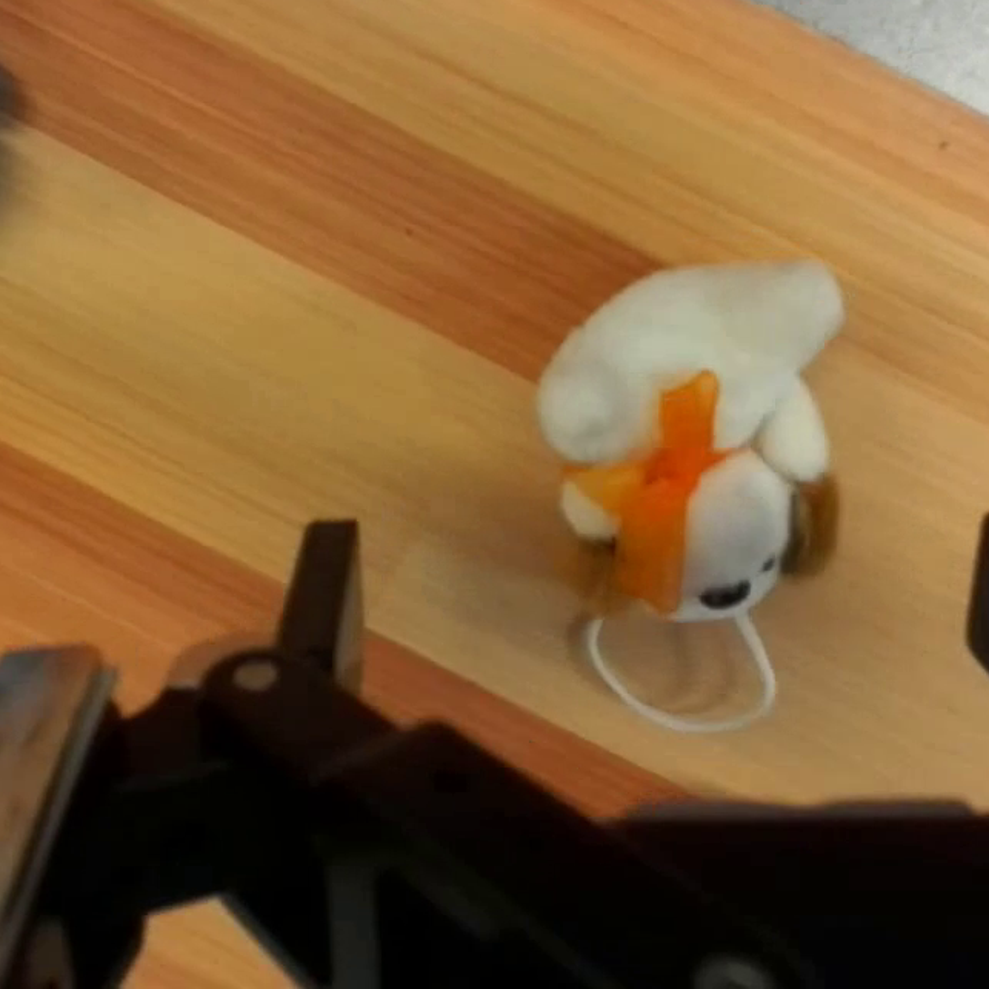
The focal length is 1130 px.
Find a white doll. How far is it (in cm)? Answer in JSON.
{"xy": [682, 417], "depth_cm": 21.2}
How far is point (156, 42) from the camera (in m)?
0.222
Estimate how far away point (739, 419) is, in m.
0.213
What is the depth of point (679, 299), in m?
0.212
